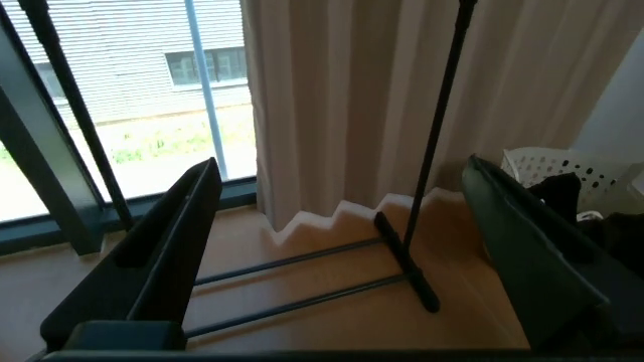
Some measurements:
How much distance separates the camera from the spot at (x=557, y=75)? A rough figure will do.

About 48 in from the camera.

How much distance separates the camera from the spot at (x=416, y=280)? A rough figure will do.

About 41 in from the camera.

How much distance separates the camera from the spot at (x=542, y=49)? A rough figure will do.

About 43 in from the camera.

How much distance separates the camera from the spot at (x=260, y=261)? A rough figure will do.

About 44 in from the camera.

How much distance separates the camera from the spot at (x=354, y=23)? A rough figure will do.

About 36 in from the camera.

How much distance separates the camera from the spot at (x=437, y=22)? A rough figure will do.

About 38 in from the camera.

